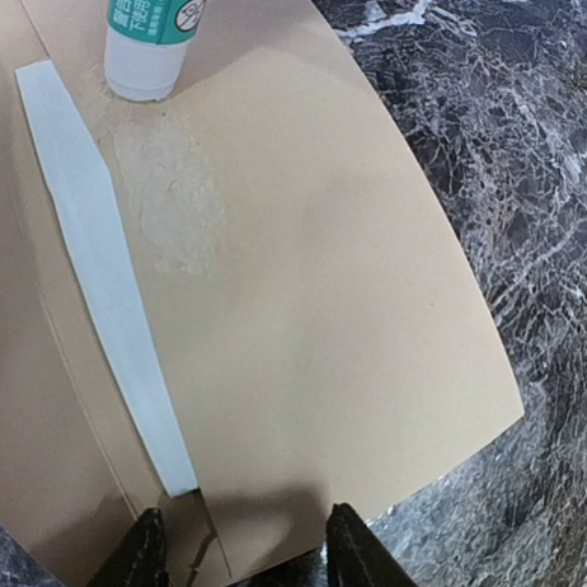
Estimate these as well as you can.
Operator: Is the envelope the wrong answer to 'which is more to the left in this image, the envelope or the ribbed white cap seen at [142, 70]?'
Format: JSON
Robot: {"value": "yes"}
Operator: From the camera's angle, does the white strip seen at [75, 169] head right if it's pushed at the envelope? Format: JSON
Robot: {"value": "yes"}
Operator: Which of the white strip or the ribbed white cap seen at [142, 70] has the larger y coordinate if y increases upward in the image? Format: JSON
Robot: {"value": "the ribbed white cap"}
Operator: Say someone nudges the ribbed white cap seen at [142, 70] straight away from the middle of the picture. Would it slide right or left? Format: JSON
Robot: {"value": "left"}
